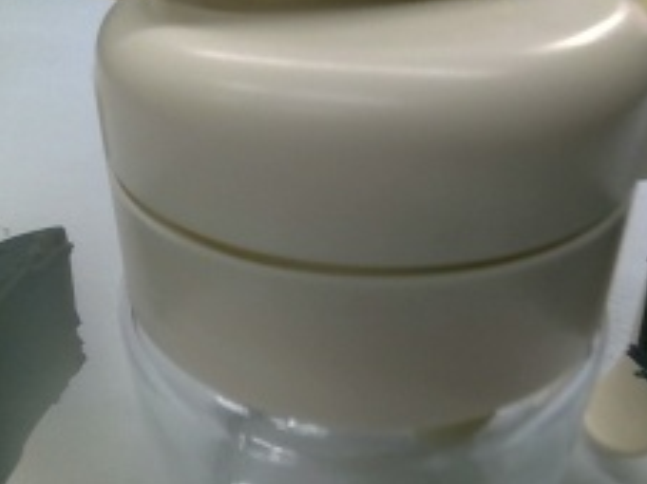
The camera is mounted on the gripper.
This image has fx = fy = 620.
The point at column 115, row 363 is how far from the camera? Measure in centimeters. Digits only.
18.1
The point at column 52, row 414 or the point at column 18, row 414: which one is farther away from the camera?
point at column 52, row 414
Estimate how far from the lens the point at column 66, row 348 is. Measure in centimeters. Digits only.
7.9
What is the distance between the camera and the point at column 642, row 456? Measure in centimeters. Digits only.
15.5
hey which is further back, the point at column 9, row 425 or the point at column 32, row 135
point at column 32, row 135
